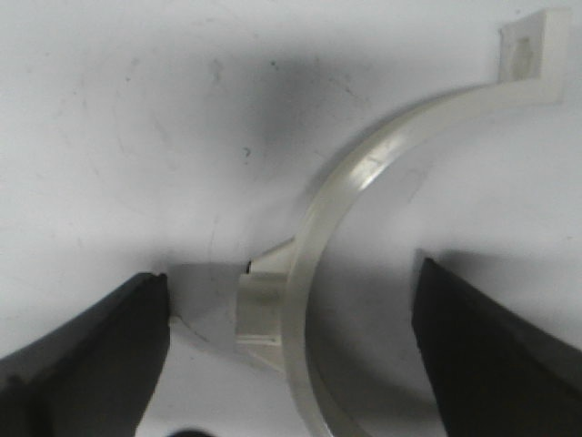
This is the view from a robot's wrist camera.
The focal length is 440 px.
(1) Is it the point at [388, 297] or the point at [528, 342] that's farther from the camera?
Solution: point at [388, 297]
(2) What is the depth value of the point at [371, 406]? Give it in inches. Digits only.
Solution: 5.3
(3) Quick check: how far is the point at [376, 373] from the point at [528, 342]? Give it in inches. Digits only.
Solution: 2.4
